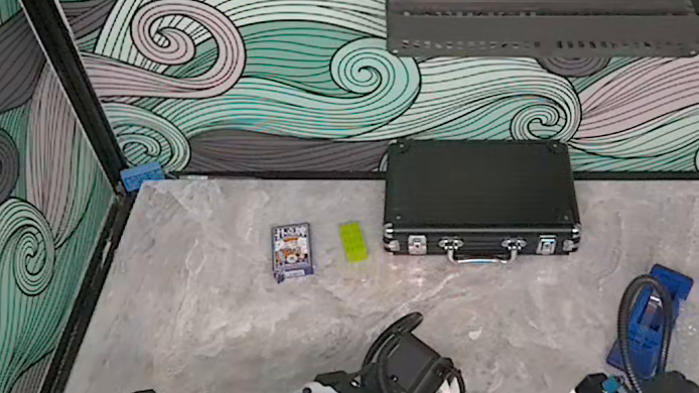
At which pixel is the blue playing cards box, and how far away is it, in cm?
(291, 243), 112.5 cm
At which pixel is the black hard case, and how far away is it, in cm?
(456, 198), 114.6 cm
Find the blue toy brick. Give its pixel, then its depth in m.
(134, 178), 1.246 m
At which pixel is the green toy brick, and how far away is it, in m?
(353, 238), 1.138 m
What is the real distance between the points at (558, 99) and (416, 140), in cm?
24.1
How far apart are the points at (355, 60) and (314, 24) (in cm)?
8.4
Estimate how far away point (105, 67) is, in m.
1.117
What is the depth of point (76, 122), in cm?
115.4
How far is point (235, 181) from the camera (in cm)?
124.2
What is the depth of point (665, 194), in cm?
121.9
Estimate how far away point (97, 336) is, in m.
1.041
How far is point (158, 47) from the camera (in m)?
1.099
